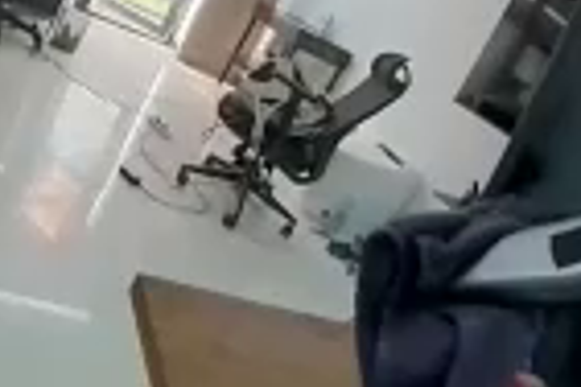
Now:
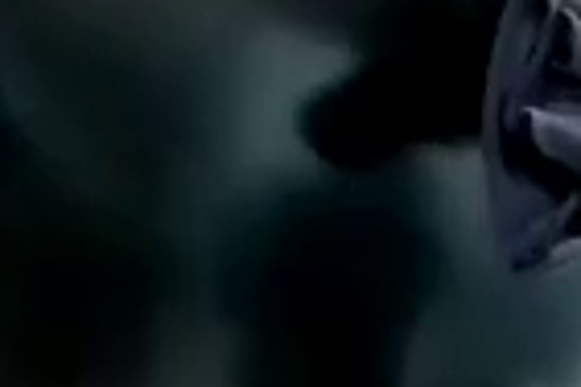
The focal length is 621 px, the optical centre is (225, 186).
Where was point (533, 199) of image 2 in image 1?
moved
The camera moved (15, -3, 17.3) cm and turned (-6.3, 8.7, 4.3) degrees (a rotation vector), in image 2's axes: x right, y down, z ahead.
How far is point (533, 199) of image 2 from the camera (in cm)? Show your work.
In image 1: it moved, so can't triangulate
Depth ~ 21.0 cm
